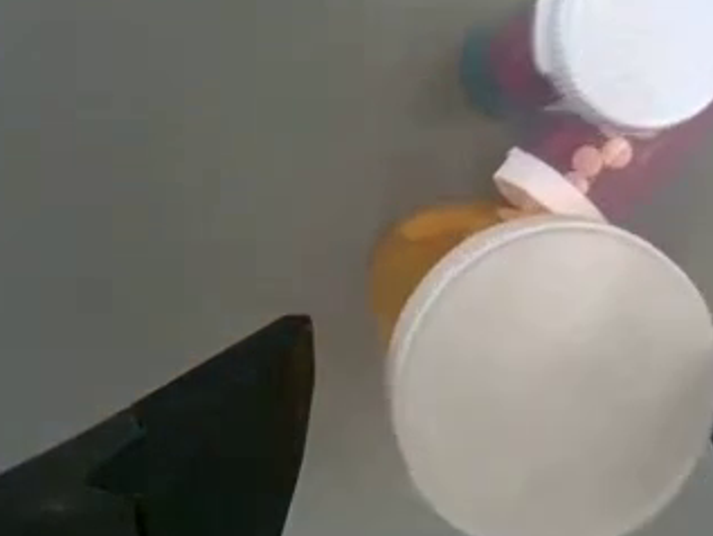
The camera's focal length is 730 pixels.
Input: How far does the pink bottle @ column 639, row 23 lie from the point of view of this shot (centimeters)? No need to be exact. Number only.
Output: 9
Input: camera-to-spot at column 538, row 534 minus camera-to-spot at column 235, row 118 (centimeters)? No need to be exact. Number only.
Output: -5
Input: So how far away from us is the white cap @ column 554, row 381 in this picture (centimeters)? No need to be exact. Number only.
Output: 9
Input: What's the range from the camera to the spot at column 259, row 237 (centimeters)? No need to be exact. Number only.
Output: 15
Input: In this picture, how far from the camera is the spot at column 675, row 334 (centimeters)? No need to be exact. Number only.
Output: 9
